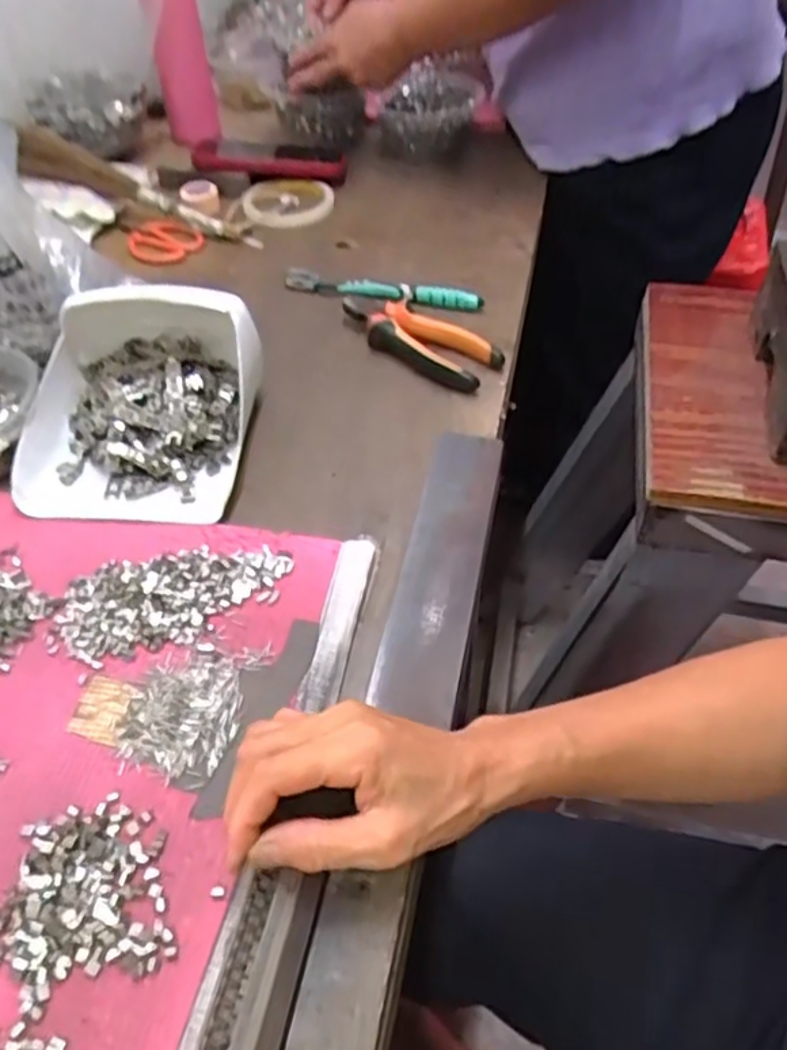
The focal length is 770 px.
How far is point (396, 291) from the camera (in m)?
0.707
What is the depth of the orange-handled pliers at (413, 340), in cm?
65.4
